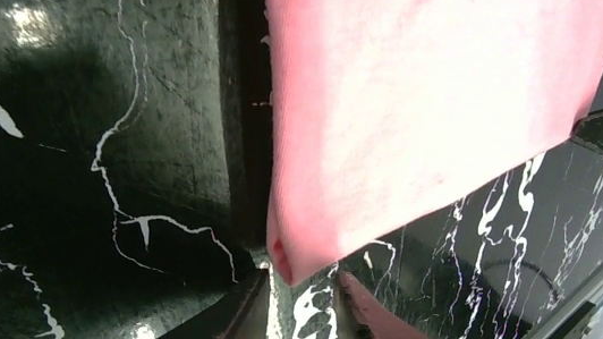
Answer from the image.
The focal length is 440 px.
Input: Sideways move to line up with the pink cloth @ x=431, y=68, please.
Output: Maybe 0.045 m right.
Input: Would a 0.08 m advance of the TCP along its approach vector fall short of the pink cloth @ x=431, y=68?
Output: No.
